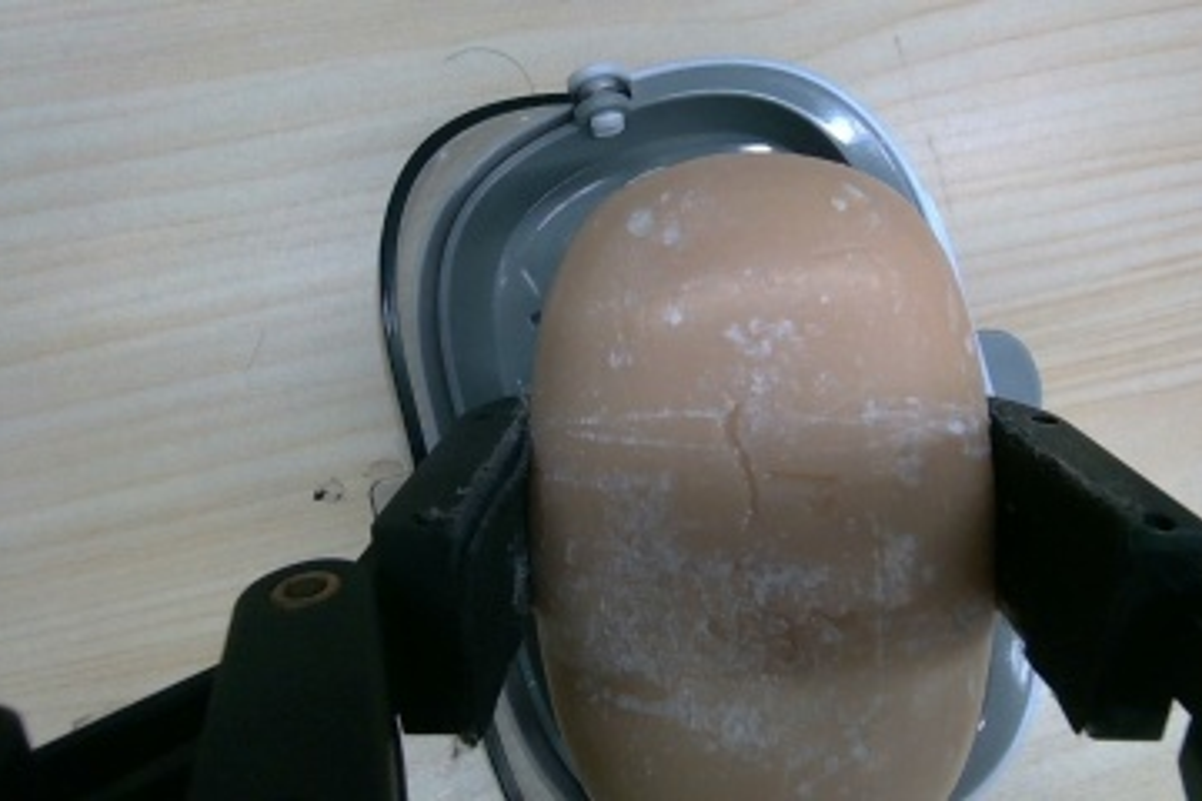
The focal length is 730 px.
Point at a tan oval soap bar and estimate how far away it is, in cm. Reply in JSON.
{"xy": [762, 445], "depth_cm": 7.9}
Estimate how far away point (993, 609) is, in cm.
8.9
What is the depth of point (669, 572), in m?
0.080
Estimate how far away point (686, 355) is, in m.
0.081
